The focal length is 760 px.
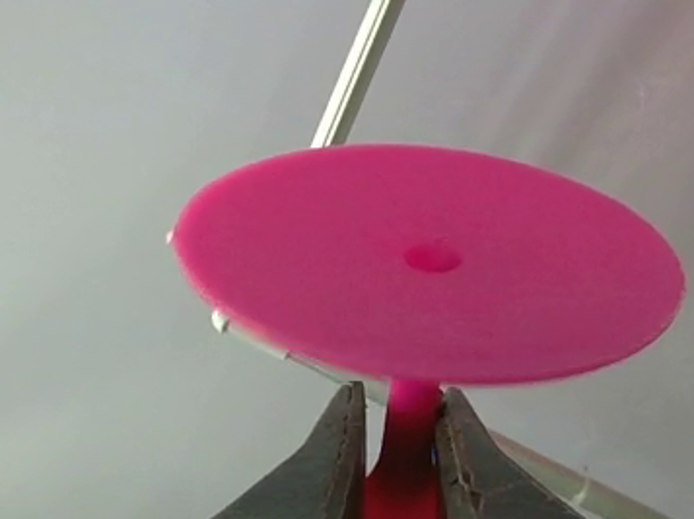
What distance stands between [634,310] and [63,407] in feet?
2.55

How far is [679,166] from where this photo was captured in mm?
674

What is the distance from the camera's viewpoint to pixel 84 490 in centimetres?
80.4

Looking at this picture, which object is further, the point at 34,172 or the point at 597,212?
the point at 34,172

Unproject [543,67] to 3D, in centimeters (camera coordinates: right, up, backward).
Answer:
(17.5, 17.0, -67.7)

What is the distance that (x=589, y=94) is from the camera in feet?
2.21

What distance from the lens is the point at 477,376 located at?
0.302ft

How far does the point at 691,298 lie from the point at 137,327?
0.54 metres

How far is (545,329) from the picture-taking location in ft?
0.32

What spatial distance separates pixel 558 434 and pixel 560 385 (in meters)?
0.05

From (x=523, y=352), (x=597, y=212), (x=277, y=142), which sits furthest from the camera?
(x=277, y=142)

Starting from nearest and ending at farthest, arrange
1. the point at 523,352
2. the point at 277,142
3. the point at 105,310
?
the point at 523,352 < the point at 277,142 < the point at 105,310

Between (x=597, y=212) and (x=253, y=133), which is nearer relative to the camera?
(x=597, y=212)

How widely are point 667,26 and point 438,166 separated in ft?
2.02

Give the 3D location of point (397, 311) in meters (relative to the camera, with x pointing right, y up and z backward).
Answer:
(0.007, -0.007, -0.103)

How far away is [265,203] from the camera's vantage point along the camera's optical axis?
0.13 metres

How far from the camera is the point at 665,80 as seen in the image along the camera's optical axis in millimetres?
664

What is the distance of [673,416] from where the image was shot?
2.334 feet

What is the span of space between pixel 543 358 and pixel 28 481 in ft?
2.73

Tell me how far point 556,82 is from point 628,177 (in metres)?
0.11

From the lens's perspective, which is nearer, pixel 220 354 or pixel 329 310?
pixel 329 310

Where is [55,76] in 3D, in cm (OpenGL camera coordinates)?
(-26.4, 16.5, -73.1)

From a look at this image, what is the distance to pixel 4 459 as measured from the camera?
809 mm
